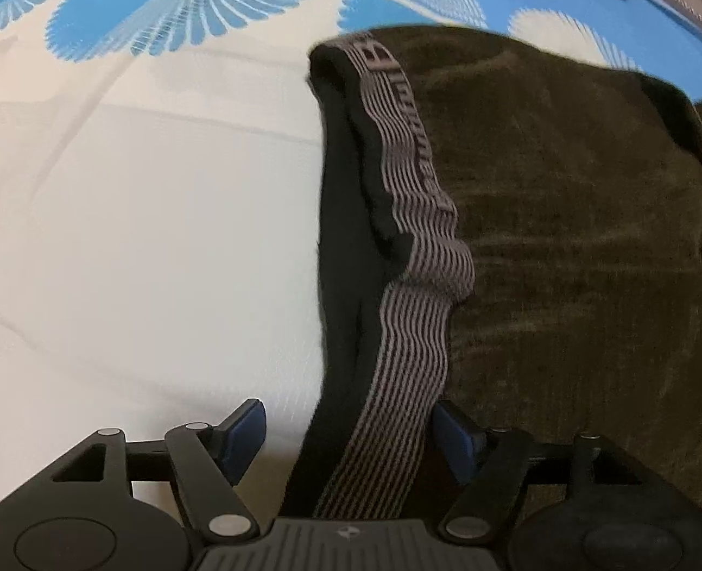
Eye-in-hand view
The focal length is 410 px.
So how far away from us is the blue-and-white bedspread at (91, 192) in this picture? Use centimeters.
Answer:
19.8 cm
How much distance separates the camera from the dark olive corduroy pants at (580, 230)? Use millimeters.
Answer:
219 mm
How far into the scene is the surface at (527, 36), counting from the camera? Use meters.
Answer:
0.328 m
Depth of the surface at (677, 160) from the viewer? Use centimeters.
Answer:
29.0 cm
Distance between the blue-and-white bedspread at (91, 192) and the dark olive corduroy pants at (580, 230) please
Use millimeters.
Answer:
296 mm
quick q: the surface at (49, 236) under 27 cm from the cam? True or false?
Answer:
true
